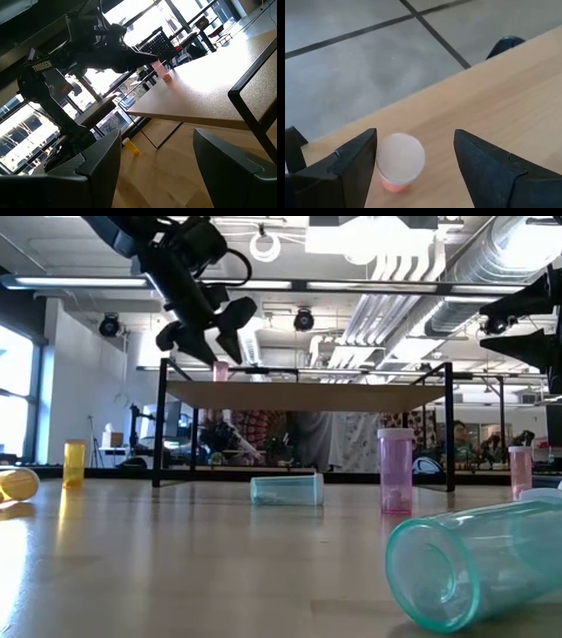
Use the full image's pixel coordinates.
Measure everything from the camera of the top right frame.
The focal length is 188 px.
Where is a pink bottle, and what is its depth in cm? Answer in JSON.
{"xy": [400, 162], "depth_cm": 9.7}
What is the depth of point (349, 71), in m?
1.460
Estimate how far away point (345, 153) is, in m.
0.072
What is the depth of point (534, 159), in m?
0.167
